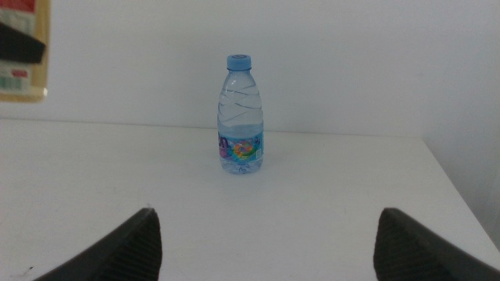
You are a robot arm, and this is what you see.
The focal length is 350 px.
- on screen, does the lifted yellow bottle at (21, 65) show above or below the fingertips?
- Above
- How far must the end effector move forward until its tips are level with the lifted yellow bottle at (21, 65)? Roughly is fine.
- 8 inches
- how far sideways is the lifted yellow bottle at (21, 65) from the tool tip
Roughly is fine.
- Left: 8 inches
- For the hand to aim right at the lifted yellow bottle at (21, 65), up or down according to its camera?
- Up
